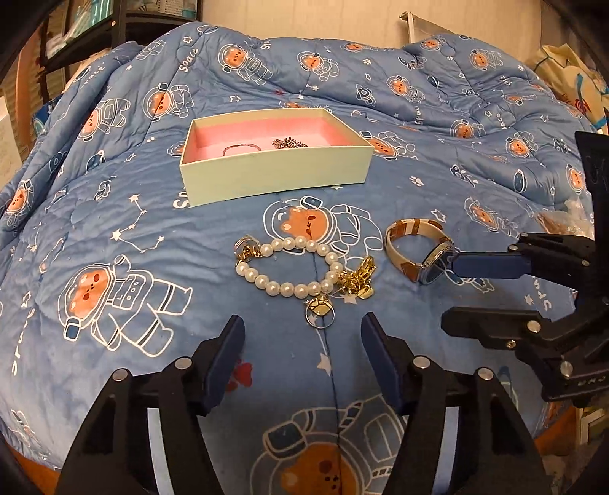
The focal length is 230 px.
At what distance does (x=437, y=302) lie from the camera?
154mm

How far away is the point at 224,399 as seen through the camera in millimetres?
98

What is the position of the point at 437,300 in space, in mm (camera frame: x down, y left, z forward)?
(34, -103, 155)

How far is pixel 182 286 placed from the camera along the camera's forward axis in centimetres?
14.5

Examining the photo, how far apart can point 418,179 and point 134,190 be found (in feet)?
1.205

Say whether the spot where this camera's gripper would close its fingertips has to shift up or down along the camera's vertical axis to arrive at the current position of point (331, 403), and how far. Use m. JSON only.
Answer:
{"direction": "down", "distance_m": 0.042}

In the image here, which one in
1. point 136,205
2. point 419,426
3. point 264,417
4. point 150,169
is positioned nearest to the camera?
point 419,426

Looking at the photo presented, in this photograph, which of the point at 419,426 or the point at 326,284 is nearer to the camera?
the point at 419,426

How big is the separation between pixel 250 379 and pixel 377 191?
22.7 cm

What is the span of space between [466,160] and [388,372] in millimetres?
438

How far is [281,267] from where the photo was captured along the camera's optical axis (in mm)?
168

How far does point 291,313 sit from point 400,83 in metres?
0.685

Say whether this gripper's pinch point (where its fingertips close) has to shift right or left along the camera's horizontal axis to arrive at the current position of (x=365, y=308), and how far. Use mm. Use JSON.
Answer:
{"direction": "right", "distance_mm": 42}

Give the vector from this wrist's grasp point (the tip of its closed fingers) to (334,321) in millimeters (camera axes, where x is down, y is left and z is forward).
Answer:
(6, -20, 12)

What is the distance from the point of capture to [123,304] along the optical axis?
0.412ft

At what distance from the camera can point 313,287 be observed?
0.505ft

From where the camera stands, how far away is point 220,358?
83 mm

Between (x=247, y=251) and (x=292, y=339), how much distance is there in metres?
0.076

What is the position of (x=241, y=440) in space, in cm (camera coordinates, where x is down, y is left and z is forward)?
(8.9, 3.0, 8.4)

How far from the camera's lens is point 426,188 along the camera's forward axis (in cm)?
26.9

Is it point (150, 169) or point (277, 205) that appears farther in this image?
point (150, 169)

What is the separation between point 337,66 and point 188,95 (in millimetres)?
357

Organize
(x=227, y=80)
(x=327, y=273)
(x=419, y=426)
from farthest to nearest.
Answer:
(x=227, y=80)
(x=327, y=273)
(x=419, y=426)

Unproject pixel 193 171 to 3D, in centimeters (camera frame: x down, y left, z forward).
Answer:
(-7.7, 9.9, 18.3)

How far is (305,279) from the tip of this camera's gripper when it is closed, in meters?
0.039

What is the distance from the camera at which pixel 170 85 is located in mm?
305

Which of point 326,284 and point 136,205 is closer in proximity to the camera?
point 326,284
